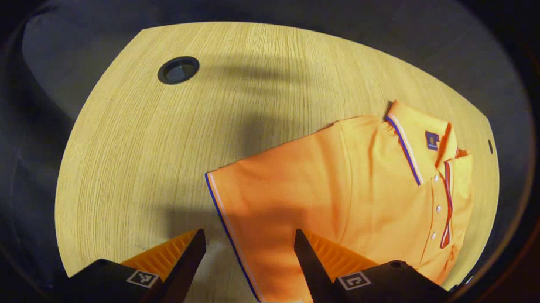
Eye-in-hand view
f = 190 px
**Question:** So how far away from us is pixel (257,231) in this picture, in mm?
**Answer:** Approximately 146 millimetres.

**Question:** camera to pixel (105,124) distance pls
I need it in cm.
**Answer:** The depth is 15.9 centimetres.

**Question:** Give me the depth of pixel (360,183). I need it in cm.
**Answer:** Approximately 17.3 centimetres.

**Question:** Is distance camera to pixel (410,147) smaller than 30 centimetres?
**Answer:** yes

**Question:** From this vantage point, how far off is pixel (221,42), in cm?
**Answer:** Approximately 22.5 centimetres.

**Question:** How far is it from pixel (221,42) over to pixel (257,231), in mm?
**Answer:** I get 277 millimetres.

